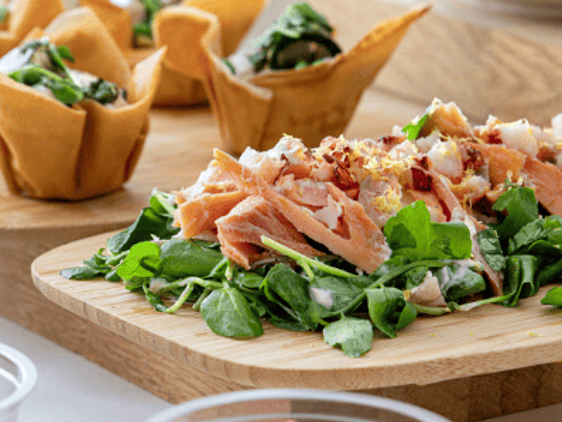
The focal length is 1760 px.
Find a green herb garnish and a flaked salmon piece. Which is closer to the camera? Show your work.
Green herb garnish: pixel (294, 40), depth ≈ 76.4 cm
Flaked salmon piece: pixel (301, 218), depth ≈ 59.7 cm
Comparison: 59.7 < 76.4
Answer: flaked salmon piece
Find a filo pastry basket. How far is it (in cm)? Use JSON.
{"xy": [291, 88], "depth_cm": 75.7}
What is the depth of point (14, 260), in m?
0.705
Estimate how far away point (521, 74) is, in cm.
84.3
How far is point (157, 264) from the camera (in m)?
0.606
